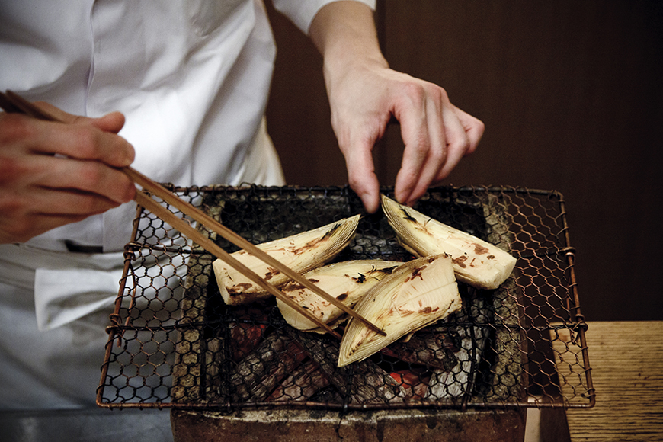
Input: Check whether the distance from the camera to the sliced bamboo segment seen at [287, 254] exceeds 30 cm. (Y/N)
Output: Y
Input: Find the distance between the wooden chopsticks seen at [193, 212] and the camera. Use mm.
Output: about 313 mm
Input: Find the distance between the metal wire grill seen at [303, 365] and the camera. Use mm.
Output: about 400 mm
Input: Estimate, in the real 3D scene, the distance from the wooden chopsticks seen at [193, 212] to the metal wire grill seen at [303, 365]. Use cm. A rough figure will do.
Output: about 15 cm
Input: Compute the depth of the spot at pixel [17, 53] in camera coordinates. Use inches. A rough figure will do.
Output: about 16 in
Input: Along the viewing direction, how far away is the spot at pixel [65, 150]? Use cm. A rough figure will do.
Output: about 29 cm
